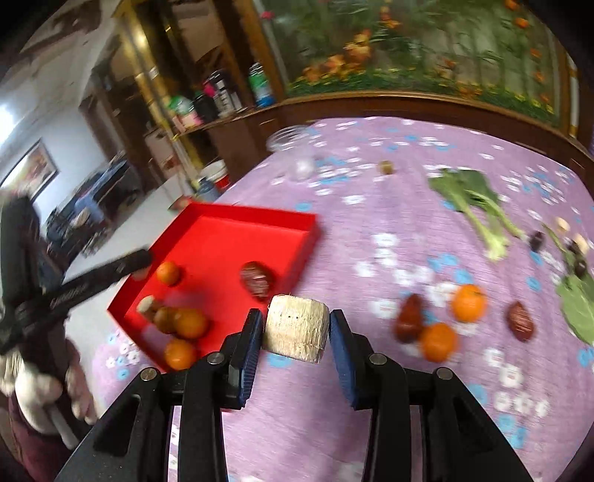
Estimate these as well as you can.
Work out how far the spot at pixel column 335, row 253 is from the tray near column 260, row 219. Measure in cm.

11.9cm

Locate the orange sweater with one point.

not found

